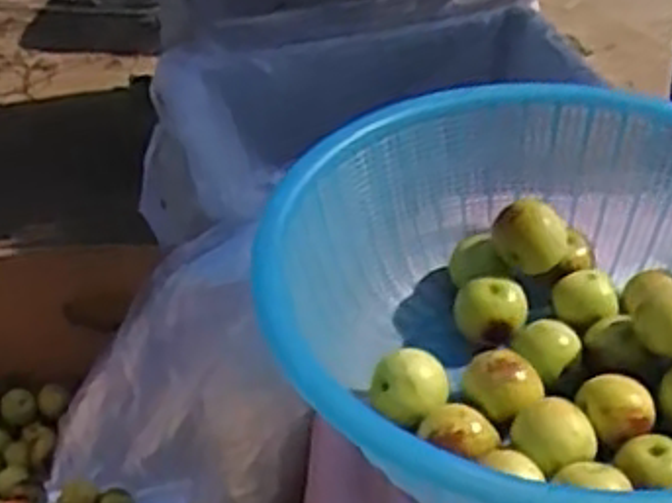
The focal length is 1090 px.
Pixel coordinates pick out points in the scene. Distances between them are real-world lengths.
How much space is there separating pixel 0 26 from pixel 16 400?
1.06 meters

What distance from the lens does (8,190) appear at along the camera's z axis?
4.979 ft

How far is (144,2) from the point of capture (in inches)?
73.78

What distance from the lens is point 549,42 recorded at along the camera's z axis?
118.7 centimetres

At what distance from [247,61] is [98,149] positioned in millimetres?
457

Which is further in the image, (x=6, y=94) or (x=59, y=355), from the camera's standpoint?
(x=6, y=94)

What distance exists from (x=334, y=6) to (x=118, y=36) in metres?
0.64

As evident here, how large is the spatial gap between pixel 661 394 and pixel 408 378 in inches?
4.63

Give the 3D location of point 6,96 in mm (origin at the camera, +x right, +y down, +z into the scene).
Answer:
(-519, -244, 1693)

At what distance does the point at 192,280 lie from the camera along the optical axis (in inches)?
35.74

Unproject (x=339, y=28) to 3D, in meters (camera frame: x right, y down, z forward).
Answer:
(0.004, -0.251, 1.233)

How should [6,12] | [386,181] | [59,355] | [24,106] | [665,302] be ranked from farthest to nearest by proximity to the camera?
[6,12] → [24,106] → [59,355] → [386,181] → [665,302]

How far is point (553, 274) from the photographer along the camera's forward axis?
578 millimetres

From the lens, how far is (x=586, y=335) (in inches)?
21.49

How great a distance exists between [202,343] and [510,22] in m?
0.53

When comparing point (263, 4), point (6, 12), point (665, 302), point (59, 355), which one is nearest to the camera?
point (665, 302)

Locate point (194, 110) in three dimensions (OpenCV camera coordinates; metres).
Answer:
(-0.148, -0.147, 1.134)

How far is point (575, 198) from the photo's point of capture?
0.63 meters

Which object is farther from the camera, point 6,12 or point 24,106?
point 6,12

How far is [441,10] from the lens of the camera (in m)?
1.27

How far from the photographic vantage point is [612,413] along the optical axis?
1.659 feet

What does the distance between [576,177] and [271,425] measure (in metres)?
0.34

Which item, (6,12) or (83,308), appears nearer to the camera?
(83,308)
